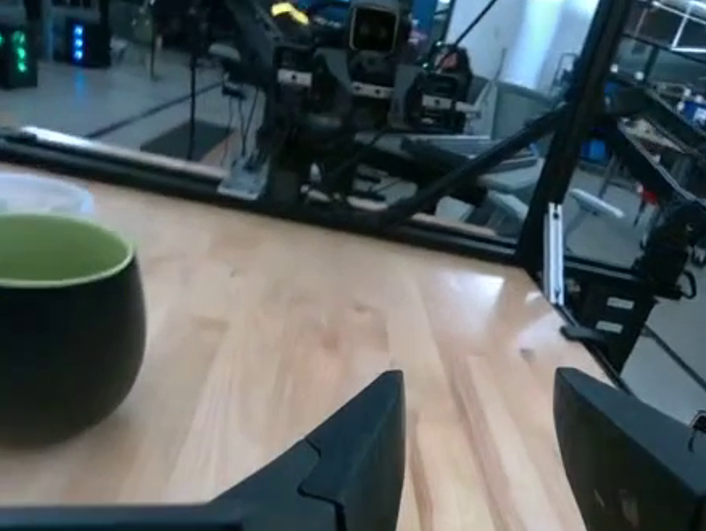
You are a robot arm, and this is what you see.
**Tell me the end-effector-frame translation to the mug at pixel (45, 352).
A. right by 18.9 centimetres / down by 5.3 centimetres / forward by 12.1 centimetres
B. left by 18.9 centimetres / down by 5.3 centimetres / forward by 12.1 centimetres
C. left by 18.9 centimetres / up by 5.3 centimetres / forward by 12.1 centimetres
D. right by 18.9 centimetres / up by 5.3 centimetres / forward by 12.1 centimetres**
B

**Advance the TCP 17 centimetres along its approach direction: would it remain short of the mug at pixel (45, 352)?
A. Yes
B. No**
B

